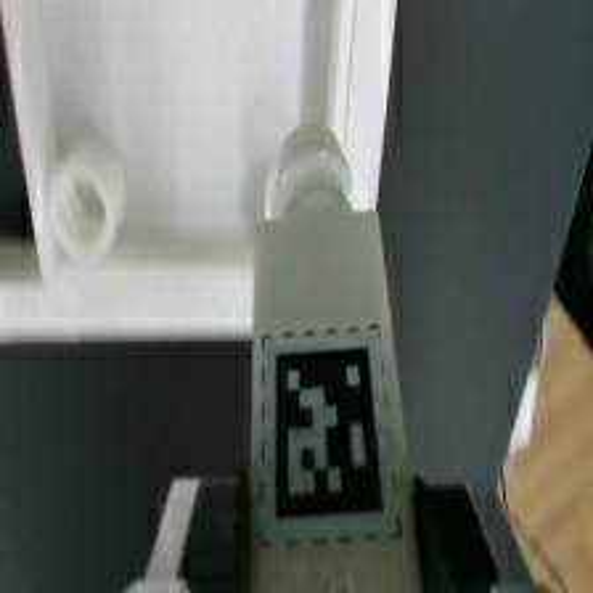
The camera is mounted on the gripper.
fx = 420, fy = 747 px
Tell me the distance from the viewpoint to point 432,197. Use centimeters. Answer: 27.8 cm
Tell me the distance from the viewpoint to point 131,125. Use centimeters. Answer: 24.3 cm
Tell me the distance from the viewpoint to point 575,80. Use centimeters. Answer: 26.4 cm
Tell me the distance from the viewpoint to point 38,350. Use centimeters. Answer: 27.8 cm
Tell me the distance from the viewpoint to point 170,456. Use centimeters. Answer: 31.5 cm
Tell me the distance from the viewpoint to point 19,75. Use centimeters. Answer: 22.0 cm
